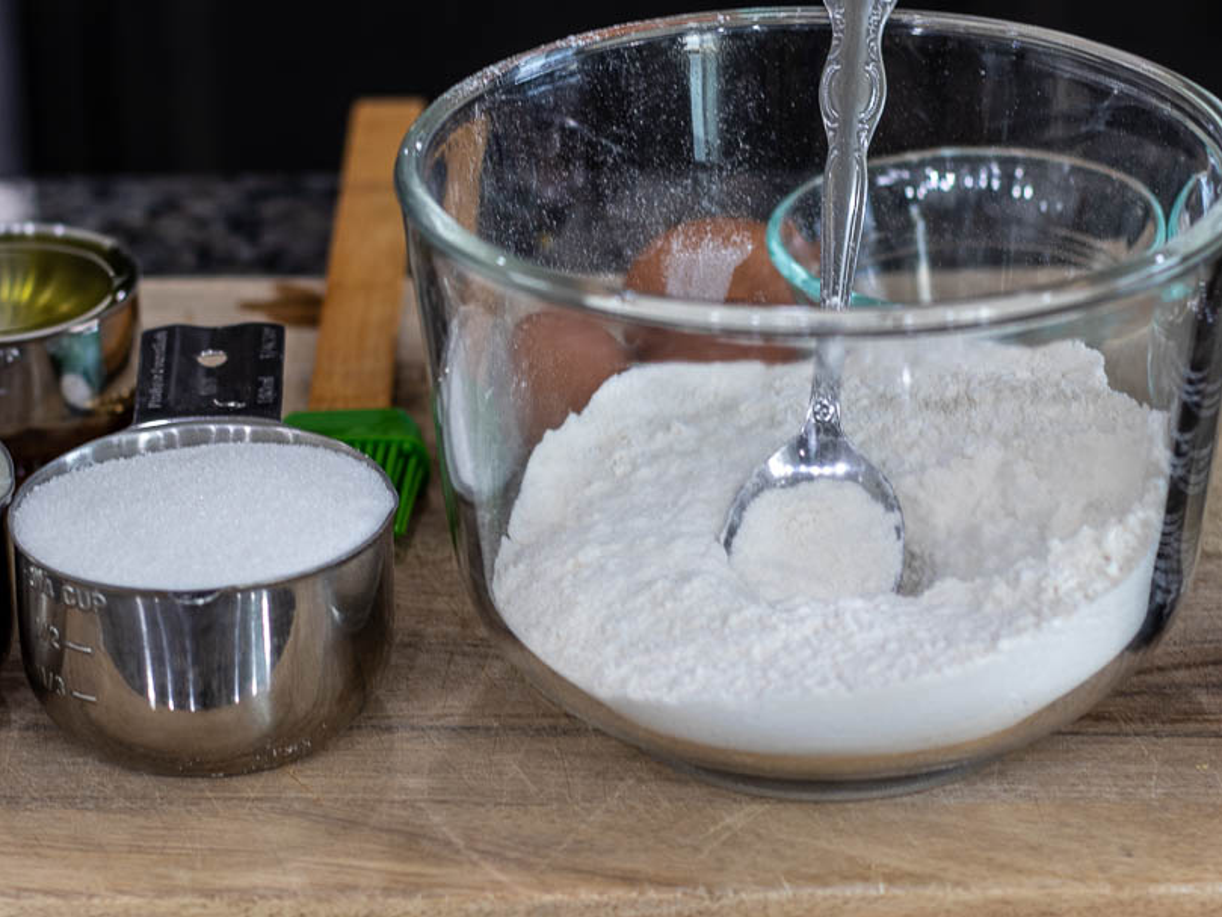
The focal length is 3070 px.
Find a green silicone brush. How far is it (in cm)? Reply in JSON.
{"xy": [367, 308], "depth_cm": 84.7}
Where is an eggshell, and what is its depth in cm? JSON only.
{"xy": [707, 277], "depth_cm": 72.9}
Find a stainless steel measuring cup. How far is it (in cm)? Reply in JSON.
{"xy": [204, 638], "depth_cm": 63.5}
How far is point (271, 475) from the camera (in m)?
0.672
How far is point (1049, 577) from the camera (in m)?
0.632
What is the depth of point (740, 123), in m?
0.731
